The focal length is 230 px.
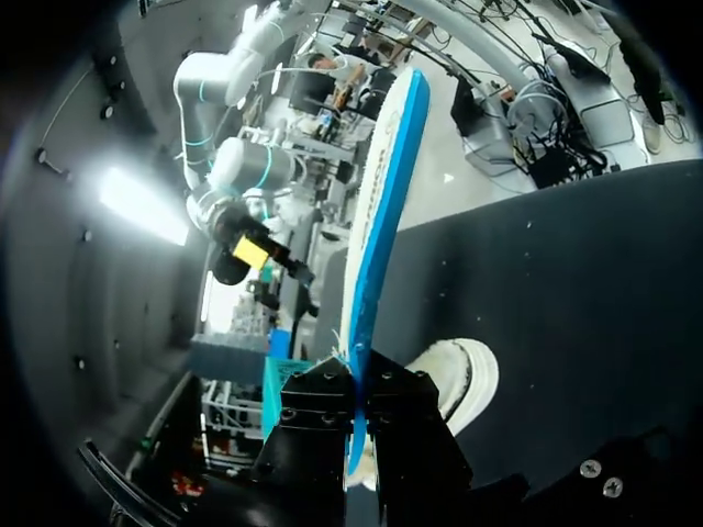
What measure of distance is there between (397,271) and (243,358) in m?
1.764

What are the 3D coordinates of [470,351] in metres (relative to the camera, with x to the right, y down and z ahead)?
(0.099, 0.072, 0.182)

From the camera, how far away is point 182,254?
3.915m

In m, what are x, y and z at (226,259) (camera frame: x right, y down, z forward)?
(-0.197, -0.017, 0.306)

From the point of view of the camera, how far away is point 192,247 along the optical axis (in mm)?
4092

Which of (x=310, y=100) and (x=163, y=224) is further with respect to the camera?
(x=163, y=224)

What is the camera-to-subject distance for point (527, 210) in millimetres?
180

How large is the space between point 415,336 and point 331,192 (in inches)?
119.80

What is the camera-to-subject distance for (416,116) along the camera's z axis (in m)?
0.063

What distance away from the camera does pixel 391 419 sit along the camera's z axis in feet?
0.212

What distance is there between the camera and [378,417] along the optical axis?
6.6 centimetres

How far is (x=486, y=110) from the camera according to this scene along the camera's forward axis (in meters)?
0.706

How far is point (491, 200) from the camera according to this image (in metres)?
0.938

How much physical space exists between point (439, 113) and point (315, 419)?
7.051ft

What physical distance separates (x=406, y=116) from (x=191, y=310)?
5814 mm

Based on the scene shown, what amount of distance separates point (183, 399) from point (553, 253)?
18.675ft

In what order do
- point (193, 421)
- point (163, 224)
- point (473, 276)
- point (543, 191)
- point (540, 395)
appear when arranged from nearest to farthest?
point (540, 395) → point (543, 191) → point (473, 276) → point (163, 224) → point (193, 421)

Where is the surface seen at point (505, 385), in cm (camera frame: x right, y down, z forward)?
(13.5, 10.6, 16.4)

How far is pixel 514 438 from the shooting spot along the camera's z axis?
131mm

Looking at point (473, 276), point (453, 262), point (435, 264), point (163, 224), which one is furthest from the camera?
point (163, 224)

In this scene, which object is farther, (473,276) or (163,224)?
(163,224)

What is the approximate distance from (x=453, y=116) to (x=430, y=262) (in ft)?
2.468

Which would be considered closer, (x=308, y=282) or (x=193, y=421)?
(x=308, y=282)
